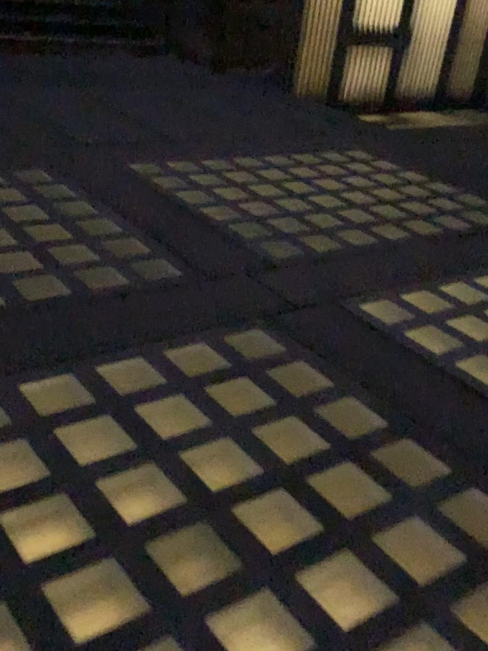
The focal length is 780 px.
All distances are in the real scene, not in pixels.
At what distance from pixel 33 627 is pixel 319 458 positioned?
981 mm

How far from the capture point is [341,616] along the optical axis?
1836 millimetres

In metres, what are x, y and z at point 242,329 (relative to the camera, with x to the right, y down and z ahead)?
(-0.01, 0.02, 3.02)

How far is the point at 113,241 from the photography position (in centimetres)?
362

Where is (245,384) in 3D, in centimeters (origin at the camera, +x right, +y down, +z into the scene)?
(1, 20, 268)

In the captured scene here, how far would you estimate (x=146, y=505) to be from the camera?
2.08 m

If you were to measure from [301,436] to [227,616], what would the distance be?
76 cm

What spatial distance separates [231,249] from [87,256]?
27.6 inches

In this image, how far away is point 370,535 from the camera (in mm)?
2085

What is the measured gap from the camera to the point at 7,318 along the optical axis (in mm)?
2869

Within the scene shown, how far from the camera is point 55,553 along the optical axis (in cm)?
189

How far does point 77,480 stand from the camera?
2.13 m

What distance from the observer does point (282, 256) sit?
374 cm

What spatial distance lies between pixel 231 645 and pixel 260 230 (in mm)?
2576

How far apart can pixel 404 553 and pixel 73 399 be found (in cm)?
110

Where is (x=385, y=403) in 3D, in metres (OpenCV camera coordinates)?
(0.49, 0.27, 2.69)

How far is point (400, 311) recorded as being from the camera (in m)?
3.35
